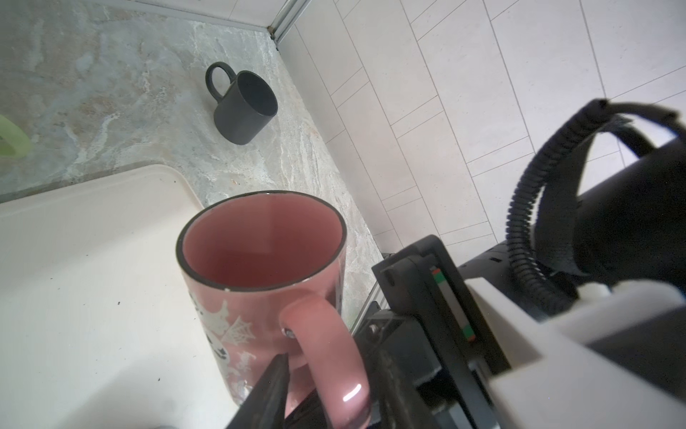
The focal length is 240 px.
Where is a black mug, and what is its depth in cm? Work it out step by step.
Position in the image: (246, 109)
Endpoints: (214, 120), (257, 75)
Apparent size = √((257 - 214)² + (120 - 75)²) = 62 px
Real size ≈ 11.0 cm
Depth = focal length × real size / apparent size = 240 × 11.0 / 62 = 42.6 cm
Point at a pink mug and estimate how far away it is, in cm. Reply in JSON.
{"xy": [258, 304], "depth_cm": 9.8}
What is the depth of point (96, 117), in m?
0.326
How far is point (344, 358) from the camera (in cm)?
8.4
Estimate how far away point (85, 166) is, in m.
0.304
